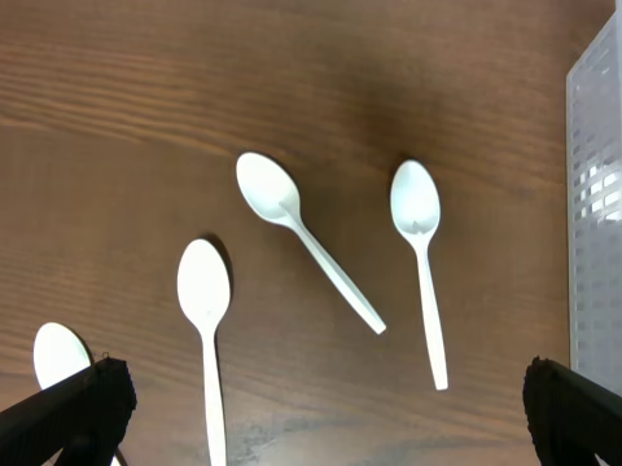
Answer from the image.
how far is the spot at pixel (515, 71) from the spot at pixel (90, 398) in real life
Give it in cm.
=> roughly 39.1 cm
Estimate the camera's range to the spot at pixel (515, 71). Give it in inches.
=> roughly 14.0 in
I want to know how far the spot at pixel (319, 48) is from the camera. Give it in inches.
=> roughly 14.5 in
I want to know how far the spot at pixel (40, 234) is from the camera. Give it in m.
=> roughly 0.335 m
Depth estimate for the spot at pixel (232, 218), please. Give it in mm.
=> roughly 333 mm
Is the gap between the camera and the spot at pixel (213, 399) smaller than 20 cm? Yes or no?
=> no
